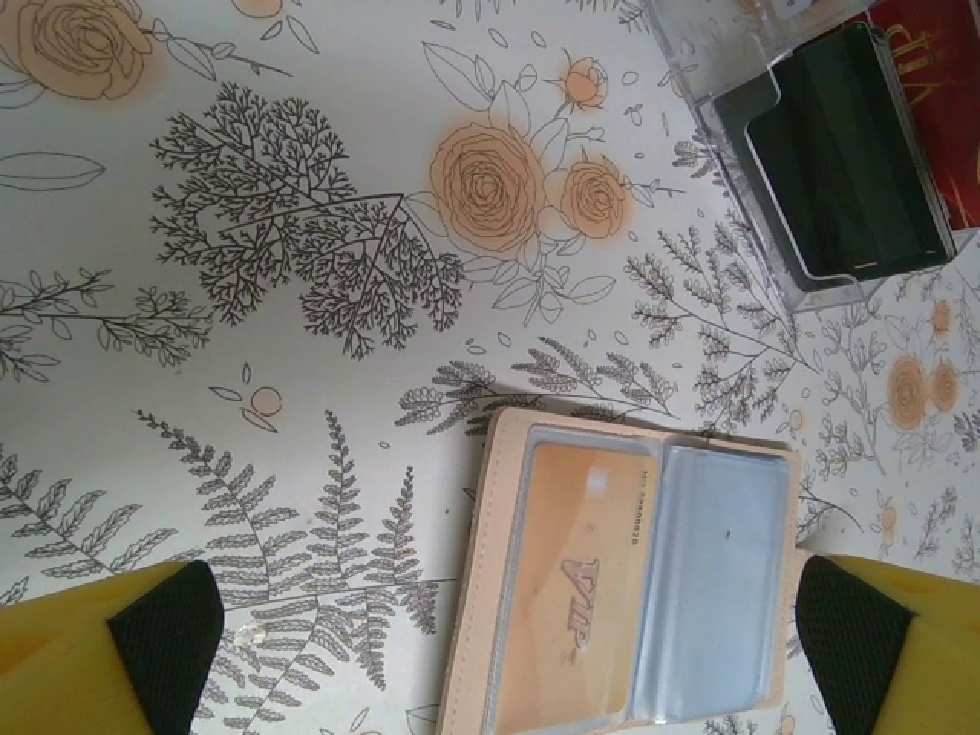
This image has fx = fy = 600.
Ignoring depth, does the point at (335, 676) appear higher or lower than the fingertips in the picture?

lower

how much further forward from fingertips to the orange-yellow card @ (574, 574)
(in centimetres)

7 centimeters

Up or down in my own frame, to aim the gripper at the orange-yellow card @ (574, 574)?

down

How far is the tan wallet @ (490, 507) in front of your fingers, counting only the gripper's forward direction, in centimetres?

7 centimeters

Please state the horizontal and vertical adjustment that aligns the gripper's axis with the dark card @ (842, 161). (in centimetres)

right: 12 centimeters, up: 5 centimeters

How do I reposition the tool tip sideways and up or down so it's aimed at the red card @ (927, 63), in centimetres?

right: 14 centimeters, up: 8 centimeters

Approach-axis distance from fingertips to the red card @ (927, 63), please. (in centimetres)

15 centimeters

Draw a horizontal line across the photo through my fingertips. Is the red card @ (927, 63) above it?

yes

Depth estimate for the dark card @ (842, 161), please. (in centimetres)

22 centimeters

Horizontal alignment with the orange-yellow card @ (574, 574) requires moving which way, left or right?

right

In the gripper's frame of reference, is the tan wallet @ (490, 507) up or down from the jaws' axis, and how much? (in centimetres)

down: 4 centimeters

